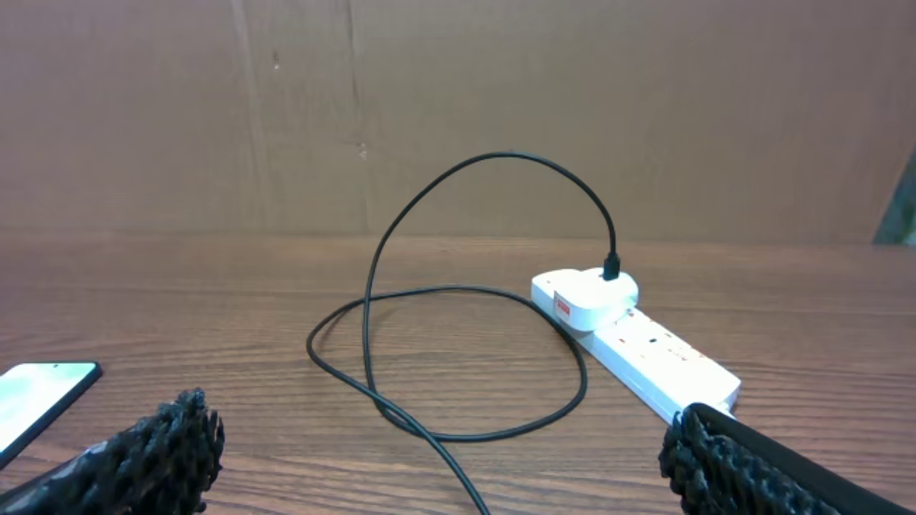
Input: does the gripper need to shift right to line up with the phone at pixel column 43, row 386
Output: no
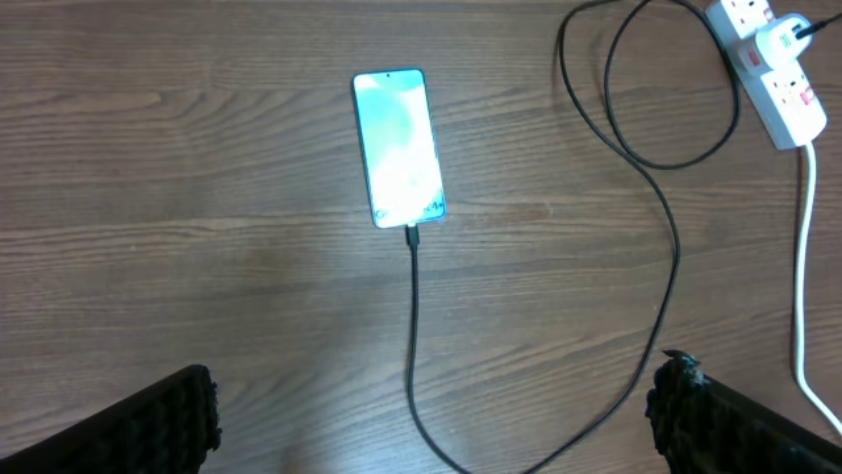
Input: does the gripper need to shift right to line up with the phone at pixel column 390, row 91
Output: no
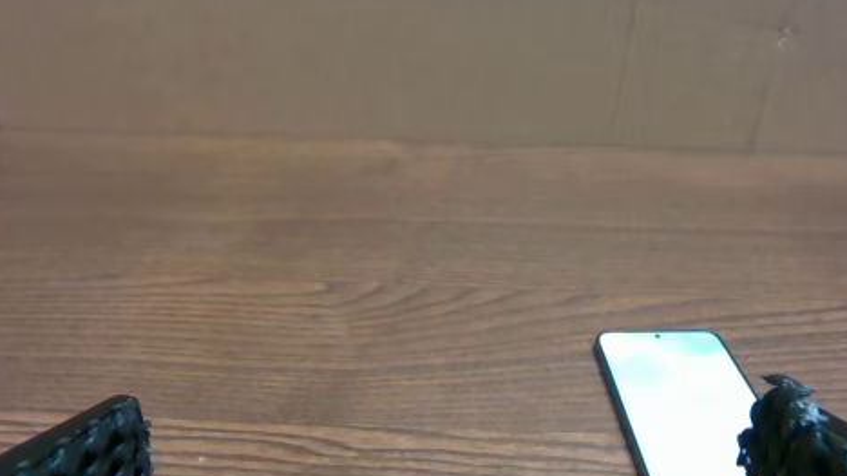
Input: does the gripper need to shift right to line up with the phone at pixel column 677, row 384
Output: yes
